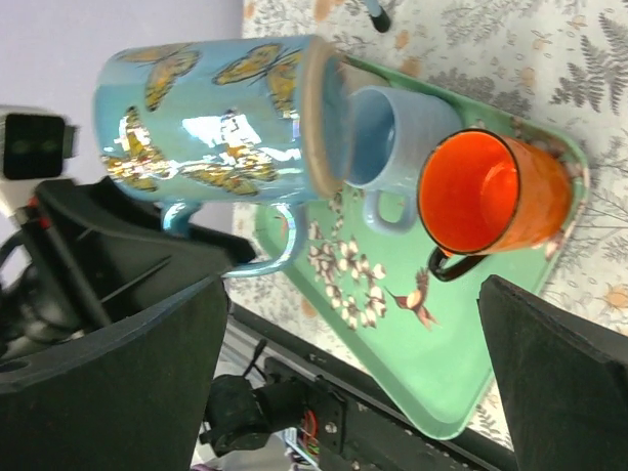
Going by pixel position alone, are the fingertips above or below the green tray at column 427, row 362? above
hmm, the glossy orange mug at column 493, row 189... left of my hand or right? right
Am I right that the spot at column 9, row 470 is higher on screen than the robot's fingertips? no
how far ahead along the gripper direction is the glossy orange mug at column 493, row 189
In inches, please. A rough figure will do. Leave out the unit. 7
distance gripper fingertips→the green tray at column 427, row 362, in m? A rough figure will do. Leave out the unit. 0.33
